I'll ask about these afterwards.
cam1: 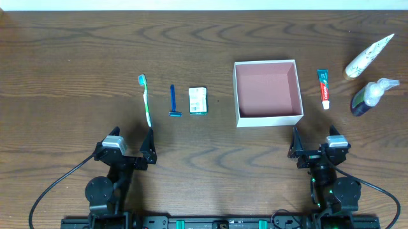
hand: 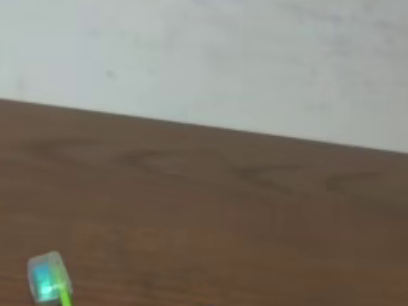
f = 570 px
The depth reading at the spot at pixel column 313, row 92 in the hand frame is 63 cm.
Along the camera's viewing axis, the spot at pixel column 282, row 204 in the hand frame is 51 cm out.
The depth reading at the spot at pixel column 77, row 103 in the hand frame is 60 cm.
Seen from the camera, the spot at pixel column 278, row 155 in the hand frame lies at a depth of 61 cm.
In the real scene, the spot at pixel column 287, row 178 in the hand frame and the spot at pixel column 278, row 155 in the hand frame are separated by 5 cm, point to point.
